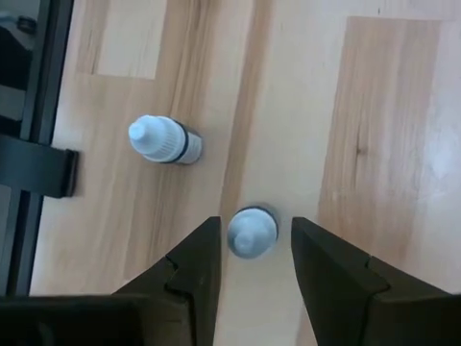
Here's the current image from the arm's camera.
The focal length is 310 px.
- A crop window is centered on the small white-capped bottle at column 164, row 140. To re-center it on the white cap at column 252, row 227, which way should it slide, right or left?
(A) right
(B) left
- (A)
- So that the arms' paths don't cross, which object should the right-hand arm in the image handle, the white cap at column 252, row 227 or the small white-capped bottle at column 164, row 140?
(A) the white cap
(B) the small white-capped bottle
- (A)
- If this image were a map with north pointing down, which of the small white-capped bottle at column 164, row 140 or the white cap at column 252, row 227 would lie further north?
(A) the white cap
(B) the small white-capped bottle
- (A)
